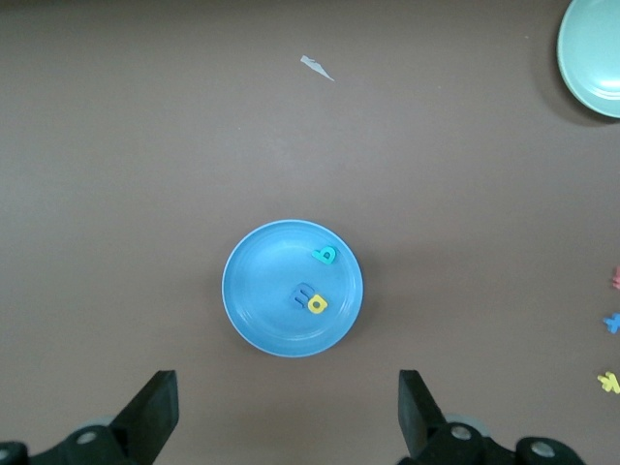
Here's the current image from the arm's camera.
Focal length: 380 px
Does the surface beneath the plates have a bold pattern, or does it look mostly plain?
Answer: The surface looks mostly plain, in a greyish-brown colour.
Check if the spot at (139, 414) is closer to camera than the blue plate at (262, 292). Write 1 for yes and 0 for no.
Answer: 1
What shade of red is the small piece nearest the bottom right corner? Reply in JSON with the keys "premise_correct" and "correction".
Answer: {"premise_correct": false, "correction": "The small piece nearest the bottom right corner is yellow, not red."}
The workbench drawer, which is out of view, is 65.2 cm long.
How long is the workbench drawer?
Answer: The workbench drawer is 65.2 cm long.
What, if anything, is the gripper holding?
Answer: Nothing
